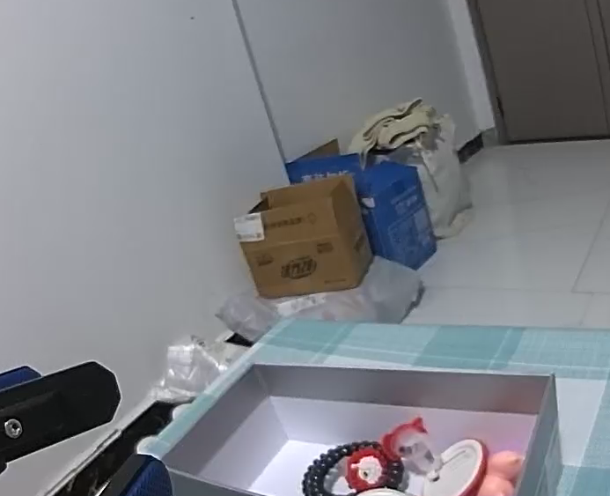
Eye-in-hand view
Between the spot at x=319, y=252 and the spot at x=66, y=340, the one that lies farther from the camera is the spot at x=319, y=252.
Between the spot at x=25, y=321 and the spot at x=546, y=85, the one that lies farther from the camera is the spot at x=546, y=85.
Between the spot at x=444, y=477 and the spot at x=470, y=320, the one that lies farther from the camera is the spot at x=470, y=320.
